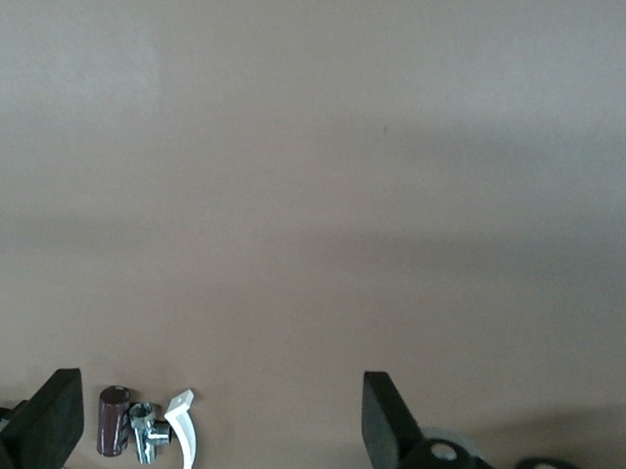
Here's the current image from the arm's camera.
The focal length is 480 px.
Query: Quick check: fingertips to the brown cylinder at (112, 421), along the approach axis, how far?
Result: 10.8 in
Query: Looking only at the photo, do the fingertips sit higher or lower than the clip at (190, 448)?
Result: Higher
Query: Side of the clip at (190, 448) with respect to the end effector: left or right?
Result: Left
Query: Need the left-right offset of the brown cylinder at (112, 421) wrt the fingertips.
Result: Left 4.8 in
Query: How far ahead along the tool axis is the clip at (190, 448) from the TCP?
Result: 11.2 in
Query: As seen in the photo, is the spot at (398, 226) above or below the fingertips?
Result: Above
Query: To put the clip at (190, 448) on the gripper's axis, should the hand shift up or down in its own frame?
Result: Down
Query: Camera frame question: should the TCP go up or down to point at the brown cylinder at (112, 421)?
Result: Down
